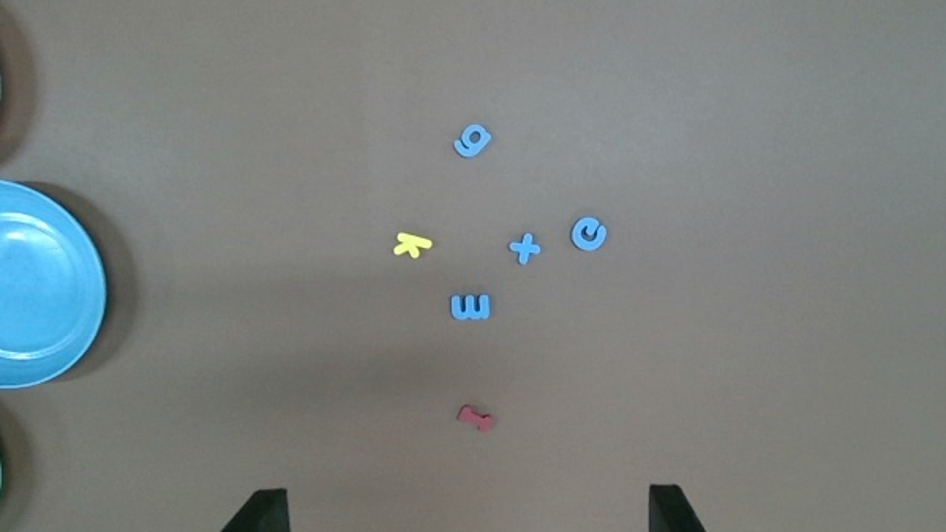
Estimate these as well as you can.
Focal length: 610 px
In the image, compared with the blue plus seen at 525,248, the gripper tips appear lower.
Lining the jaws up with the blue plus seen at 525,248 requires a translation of 3.1 cm right and 3.6 cm up.
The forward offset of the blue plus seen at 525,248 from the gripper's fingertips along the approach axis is 43.4 cm.
